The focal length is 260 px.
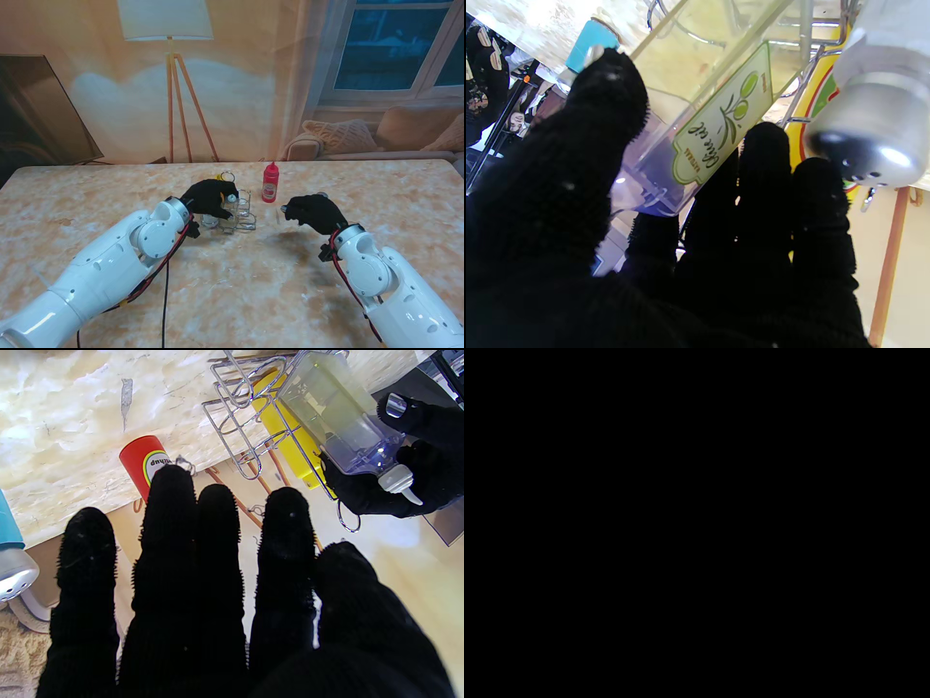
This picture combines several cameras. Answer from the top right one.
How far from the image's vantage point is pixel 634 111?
79mm

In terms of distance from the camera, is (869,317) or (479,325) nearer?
(479,325)

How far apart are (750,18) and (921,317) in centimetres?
34.2

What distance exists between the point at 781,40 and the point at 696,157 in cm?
5.9

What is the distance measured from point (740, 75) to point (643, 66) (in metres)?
0.04

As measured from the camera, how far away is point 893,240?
0.31m

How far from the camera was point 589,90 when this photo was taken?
7.3 centimetres

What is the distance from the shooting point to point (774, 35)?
0.347ft

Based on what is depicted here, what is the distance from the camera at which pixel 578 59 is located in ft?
0.97

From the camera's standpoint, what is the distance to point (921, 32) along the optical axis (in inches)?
3.03

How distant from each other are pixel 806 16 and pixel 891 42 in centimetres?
3.9

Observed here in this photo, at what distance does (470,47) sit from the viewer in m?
0.18

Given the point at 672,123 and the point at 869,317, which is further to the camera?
the point at 869,317

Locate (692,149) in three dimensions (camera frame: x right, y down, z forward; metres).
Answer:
(-0.002, -0.010, 0.104)

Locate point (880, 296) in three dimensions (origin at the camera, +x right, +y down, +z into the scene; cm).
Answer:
(20.3, 13.6, 29.5)

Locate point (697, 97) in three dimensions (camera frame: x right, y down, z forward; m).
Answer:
(0.000, -0.028, 0.098)

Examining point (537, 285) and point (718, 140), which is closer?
point (537, 285)

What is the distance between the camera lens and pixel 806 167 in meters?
0.10

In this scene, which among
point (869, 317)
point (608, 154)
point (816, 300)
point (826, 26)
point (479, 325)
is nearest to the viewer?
point (479, 325)

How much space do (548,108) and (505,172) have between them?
96.1cm

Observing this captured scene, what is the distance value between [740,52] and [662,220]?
0.08 metres

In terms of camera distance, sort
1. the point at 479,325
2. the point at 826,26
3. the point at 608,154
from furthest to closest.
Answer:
the point at 826,26 → the point at 608,154 → the point at 479,325

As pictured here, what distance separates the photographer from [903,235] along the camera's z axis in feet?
1.01
